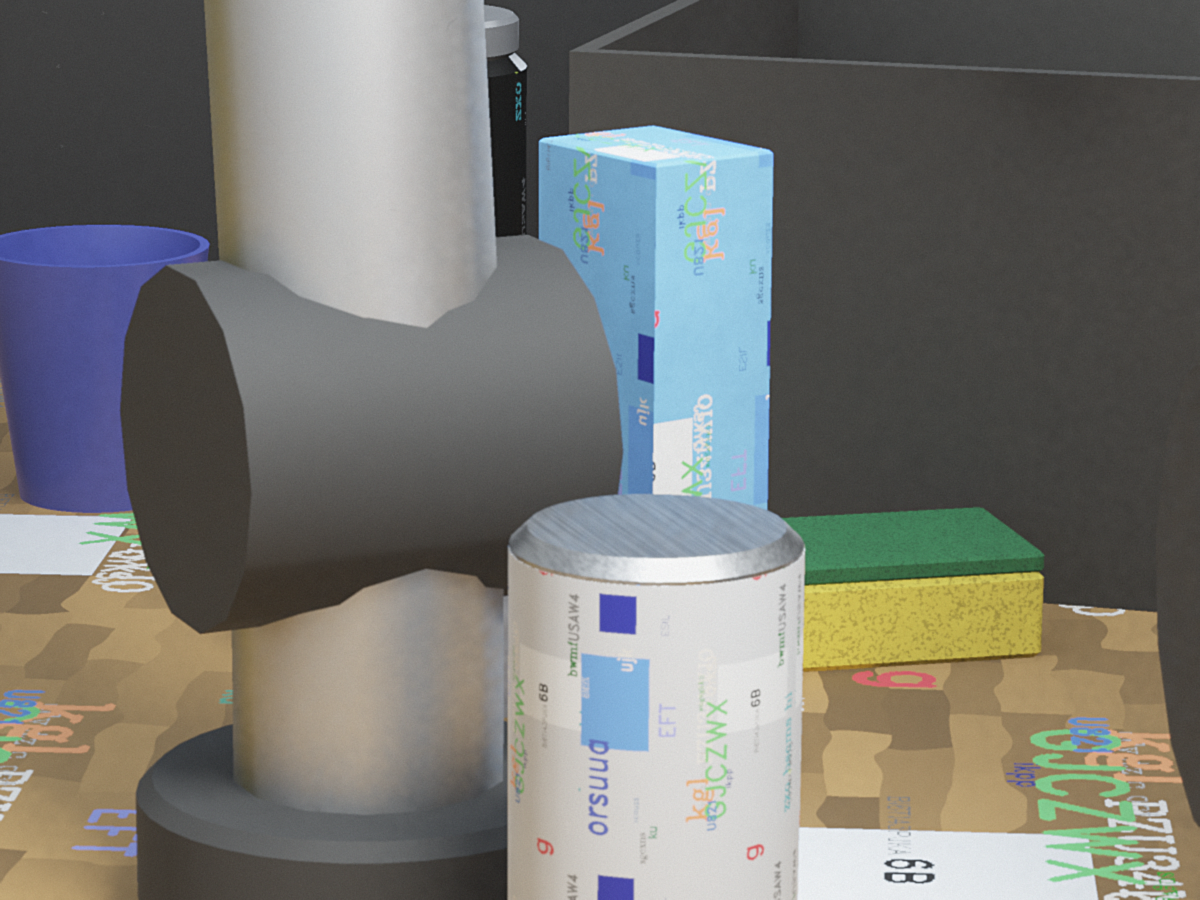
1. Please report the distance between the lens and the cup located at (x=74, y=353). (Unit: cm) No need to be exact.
It's about 139 centimetres away.
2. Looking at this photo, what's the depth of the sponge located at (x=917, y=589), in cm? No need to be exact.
Depth: 123 centimetres.
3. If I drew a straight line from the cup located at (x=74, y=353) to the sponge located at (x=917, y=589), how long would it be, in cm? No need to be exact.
Around 33 centimetres, point to point.
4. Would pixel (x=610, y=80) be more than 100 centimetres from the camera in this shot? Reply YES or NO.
YES
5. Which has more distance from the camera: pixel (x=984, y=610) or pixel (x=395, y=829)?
It's pixel (x=984, y=610).
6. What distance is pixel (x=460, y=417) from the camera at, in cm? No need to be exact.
Maybe 97 centimetres.
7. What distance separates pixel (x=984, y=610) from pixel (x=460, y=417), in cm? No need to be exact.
roughly 32 centimetres
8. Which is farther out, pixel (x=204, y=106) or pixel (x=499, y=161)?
Pixel (x=204, y=106).
